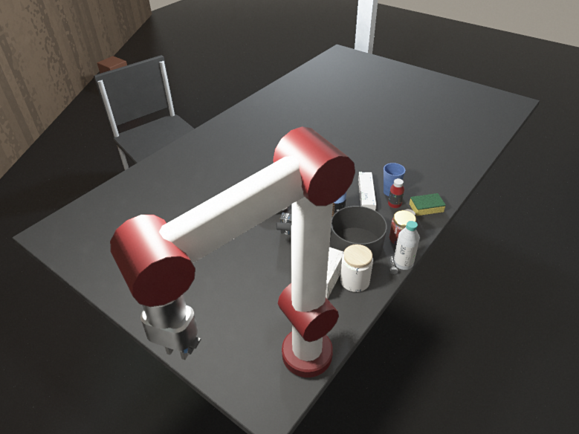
1. From the camera's point of view, is the point at (331,281) more than 3m away?
No.
2. If I'm looking through this camera, how far away is the pot at (354,229) in metres? Round it.
Close to 1.5m.
3. camera to the jar at (356,267) distance pls
Answer in metres. Round it.
The jar at (356,267) sits about 1.3m away.
4. Distance from camera: which is greater, the point at (357,279) or the sponge at (427,204)?
The sponge at (427,204) is further away.
5. The bottle at (406,246) vs the point at (325,328), which is nearer the lens?
It looks like the point at (325,328) is nearer.
6. Please verify whether the lens is less than 1m from the point at (172,233).
Yes.
7. What's the depth of the point at (372,280) in this frame in metres? Round it.
Close to 1.4m.
8. What is the distance between the sponge at (427,204) and the pot at (354,229), measured point to point in metres? Round it.
About 0.3m, straight-line.
